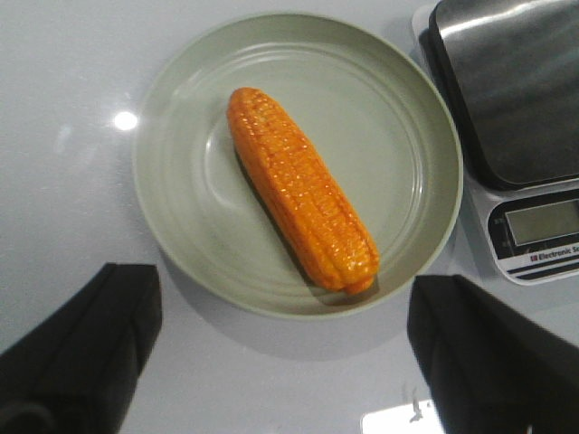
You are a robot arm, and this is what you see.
The image puts point (295, 23) at a depth of 30 cm.
The distance from the camera to point (309, 195) comes out to 24 cm.
Point (161, 272) and point (251, 290) sit about 6 cm from each other.
Between point (270, 410) and point (426, 366), the lens is nearest to point (426, 366).
Of point (251, 290) and point (538, 409), the one in front from the camera's view is point (538, 409).
